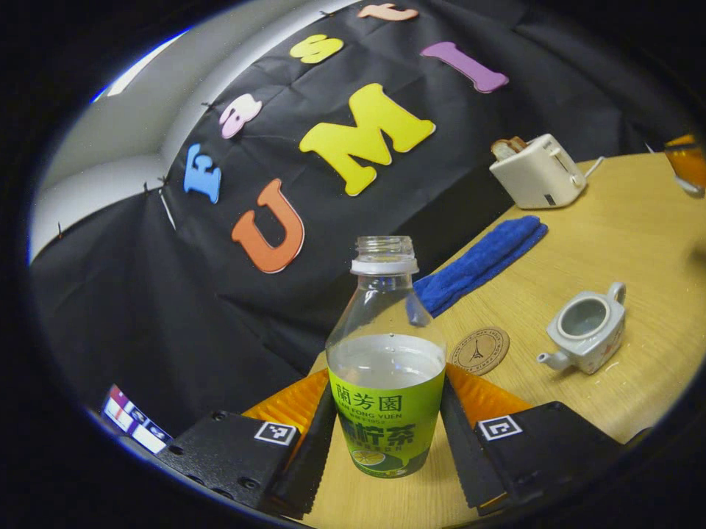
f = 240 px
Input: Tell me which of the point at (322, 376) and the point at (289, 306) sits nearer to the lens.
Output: the point at (322, 376)
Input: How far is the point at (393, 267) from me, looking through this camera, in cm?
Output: 9.7cm
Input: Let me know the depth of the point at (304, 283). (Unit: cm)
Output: 70.5cm
